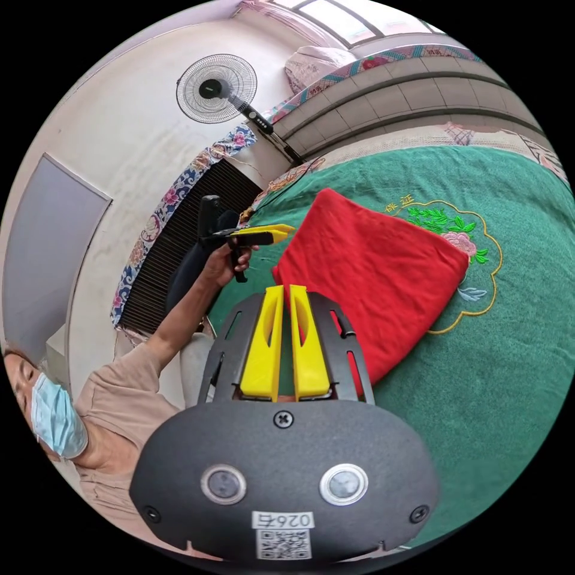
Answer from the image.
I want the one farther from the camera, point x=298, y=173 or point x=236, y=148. Point x=236, y=148 lies farther out.
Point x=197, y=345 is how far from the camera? Approximately 61.0 cm.
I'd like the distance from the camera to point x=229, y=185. I'd estimate 145.4 cm.
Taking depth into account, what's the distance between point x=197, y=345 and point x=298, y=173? It comes to 127.4 cm.
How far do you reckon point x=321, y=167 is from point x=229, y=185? 102.4 cm or so.
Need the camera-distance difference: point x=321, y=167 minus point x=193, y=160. Just about -28.4 cm.
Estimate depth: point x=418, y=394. About 22.1 cm.
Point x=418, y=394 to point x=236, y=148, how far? ~224.6 cm
